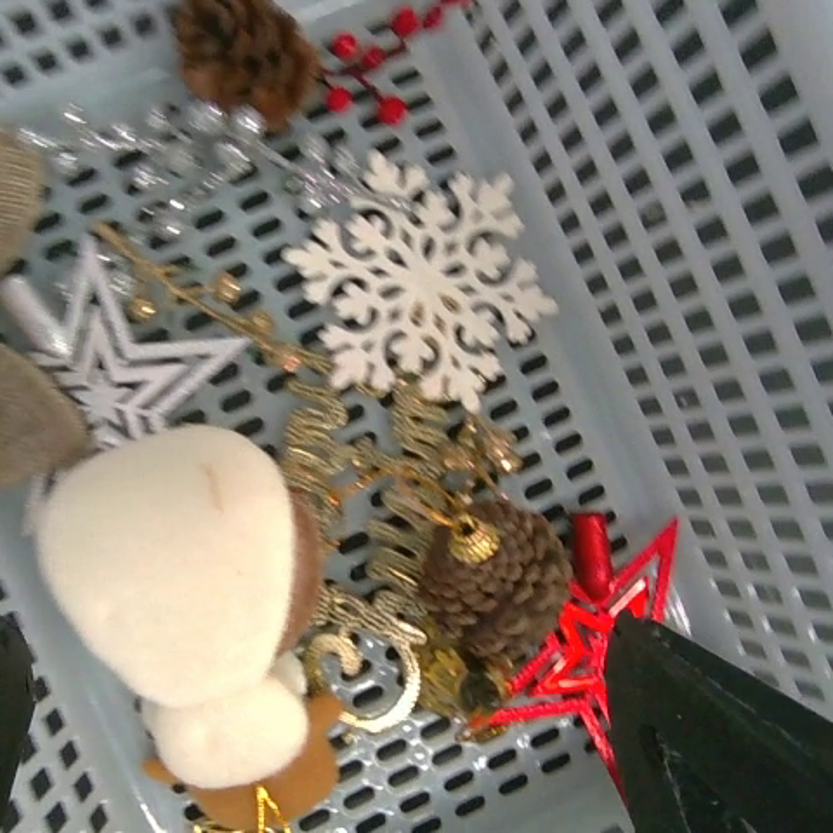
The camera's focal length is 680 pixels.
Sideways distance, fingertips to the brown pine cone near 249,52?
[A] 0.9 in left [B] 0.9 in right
[A] 0.9 in left
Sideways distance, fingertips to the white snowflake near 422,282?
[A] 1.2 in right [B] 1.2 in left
[A] 1.2 in right
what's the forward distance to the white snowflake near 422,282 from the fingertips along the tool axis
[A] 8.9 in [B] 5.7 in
[B] 5.7 in
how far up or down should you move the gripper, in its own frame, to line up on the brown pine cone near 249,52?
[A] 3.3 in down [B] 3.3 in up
[B] 3.3 in up
